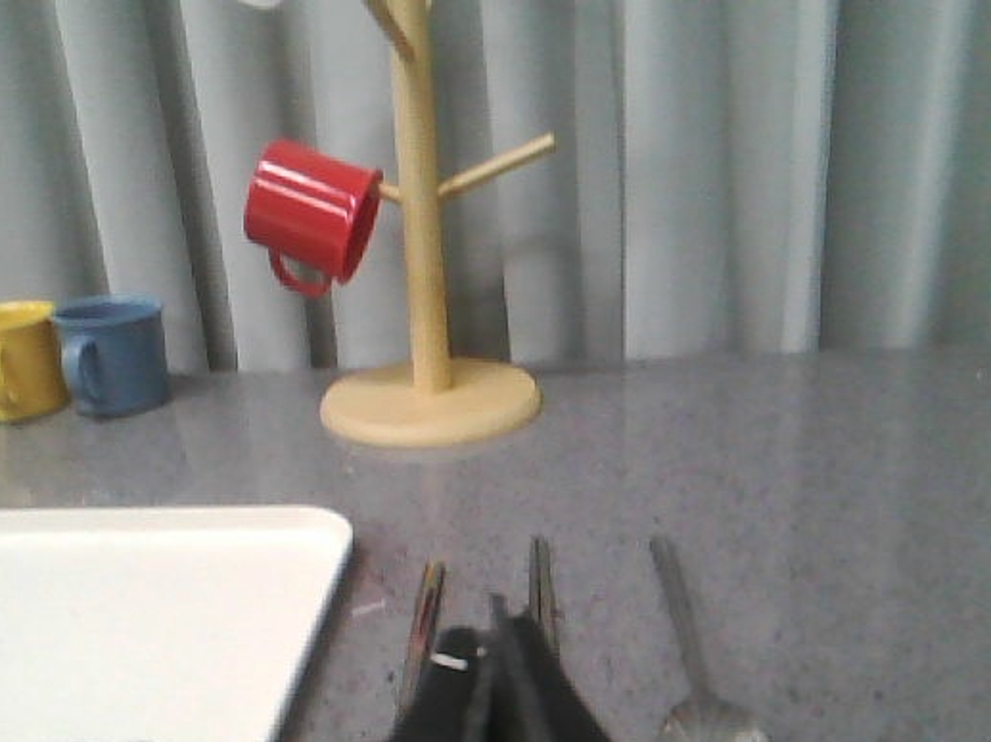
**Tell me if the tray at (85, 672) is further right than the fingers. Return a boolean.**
false

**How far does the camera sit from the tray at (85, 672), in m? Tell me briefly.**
The tray at (85, 672) sits 0.371 m from the camera.

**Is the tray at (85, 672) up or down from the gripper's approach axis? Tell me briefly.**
It's down.

